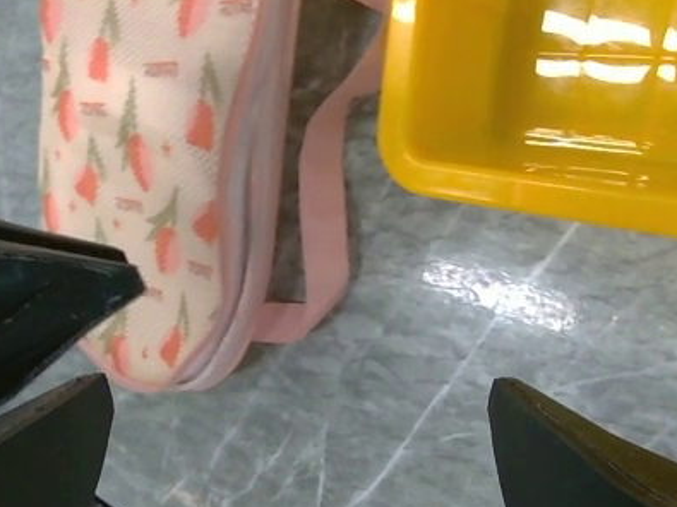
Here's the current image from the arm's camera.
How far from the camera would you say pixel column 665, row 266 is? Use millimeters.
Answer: Approximately 242 mm
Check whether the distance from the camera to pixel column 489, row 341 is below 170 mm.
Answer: No
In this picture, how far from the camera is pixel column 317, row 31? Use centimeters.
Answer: Approximately 30.9 cm
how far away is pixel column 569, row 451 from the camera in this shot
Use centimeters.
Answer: Approximately 9.9 cm
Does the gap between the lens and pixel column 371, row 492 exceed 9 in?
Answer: Yes
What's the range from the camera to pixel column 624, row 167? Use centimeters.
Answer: Approximately 23.6 cm
